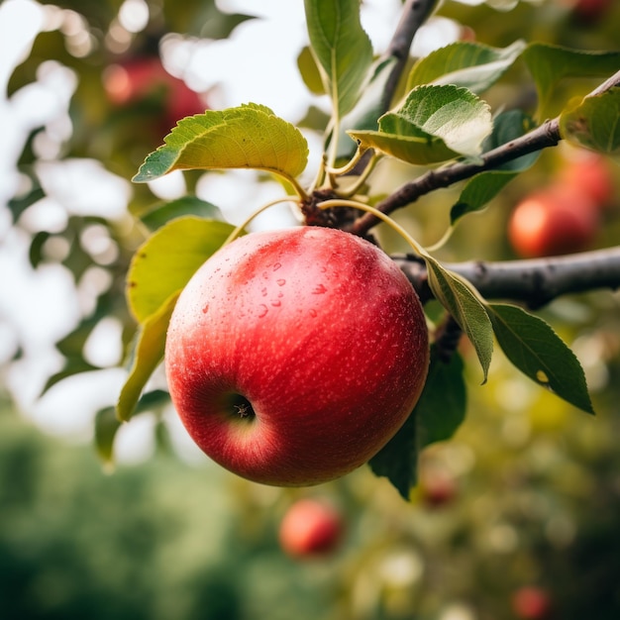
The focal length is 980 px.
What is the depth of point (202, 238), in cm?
35.3
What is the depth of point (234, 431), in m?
0.310
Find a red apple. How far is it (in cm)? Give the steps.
Location: (296, 355)
Endpoints: (191, 436), (401, 273)
Apparent span = sqrt((401 - 191)^2 + (436 - 273)^2) = 266 px
Physical span ≈ 8.0 cm
Distance = focal length * physical span / apparent span = 980 * 8.0 / 266 = 29.5 cm
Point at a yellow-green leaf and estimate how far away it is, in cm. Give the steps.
Location: (230, 145)
Endpoints: (145, 160), (305, 139)
Apparent span = sqrt((305 - 145)^2 + (160 - 139)^2) = 161 px
Physical span ≈ 4.7 cm
Distance = focal length * physical span / apparent span = 980 * 4.7 / 161 = 28.6 cm
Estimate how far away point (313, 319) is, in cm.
28.8
